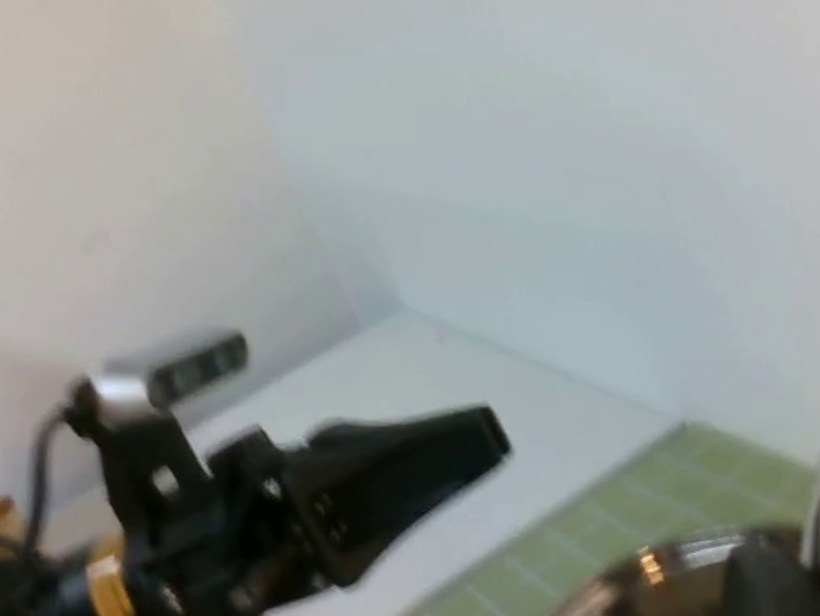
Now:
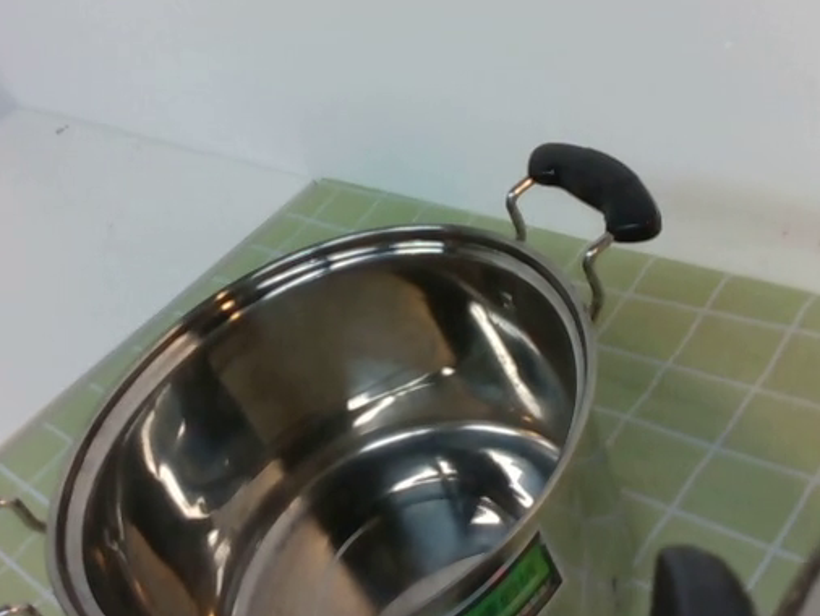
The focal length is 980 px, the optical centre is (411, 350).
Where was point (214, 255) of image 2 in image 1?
[583, 481]
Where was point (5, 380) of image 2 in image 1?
[389, 567]
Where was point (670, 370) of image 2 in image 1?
out of view
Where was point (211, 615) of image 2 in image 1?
out of view
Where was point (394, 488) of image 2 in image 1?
out of view
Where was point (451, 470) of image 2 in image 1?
out of view
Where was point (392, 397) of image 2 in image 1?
out of view
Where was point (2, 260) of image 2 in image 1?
hidden
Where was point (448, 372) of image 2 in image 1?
out of view
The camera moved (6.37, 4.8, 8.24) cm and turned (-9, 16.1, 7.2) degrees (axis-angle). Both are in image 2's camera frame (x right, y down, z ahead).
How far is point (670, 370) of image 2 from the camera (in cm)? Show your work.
In image 1: out of view, so can't triangulate
Depth ≈ 52.7 cm
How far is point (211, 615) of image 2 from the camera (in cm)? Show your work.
In image 1: out of view, so can't triangulate
Depth ≈ 47.1 cm
